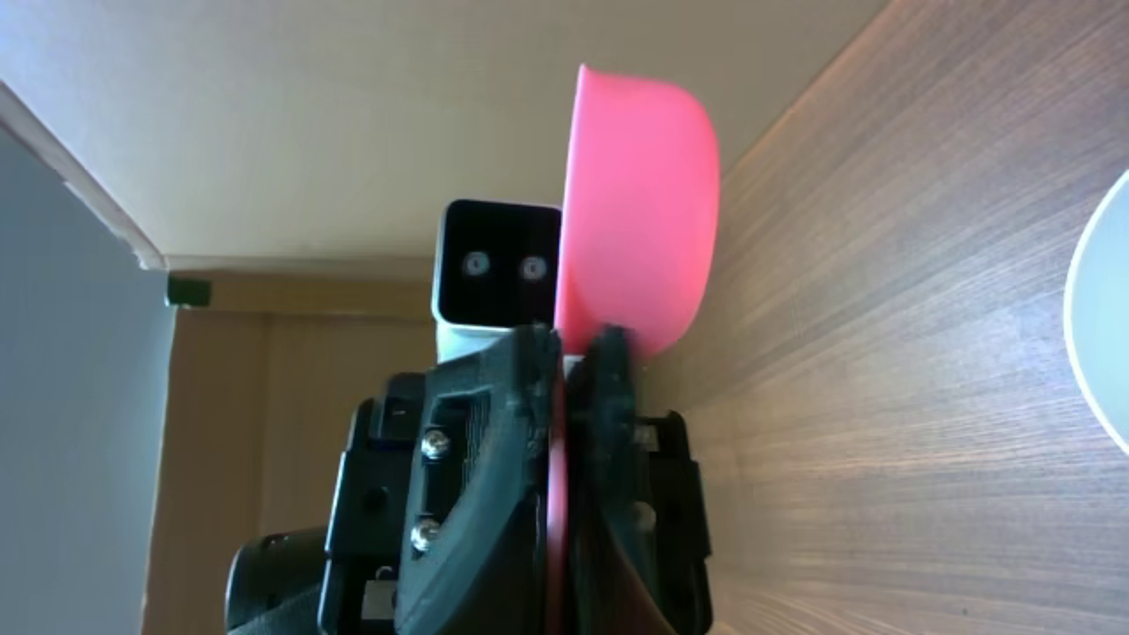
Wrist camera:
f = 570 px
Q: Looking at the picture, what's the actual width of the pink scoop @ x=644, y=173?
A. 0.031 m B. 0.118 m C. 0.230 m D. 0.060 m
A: A
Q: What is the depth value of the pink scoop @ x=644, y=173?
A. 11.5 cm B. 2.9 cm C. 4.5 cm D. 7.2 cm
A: A
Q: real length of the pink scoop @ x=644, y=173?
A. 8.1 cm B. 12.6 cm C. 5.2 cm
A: C
